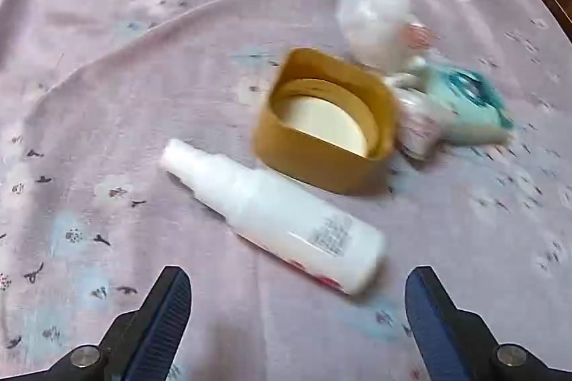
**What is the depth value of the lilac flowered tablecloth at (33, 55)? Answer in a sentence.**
In this image, the depth of the lilac flowered tablecloth is roughly 19.2 cm.

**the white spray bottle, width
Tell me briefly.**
The white spray bottle is approximately 2.9 cm in width.

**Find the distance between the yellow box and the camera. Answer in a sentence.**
In this image, the depth of the yellow box is roughly 23.0 cm.

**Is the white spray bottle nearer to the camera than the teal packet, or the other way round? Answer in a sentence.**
Of the teal packet and the white spray bottle, the one in front from the camera's view is the white spray bottle.

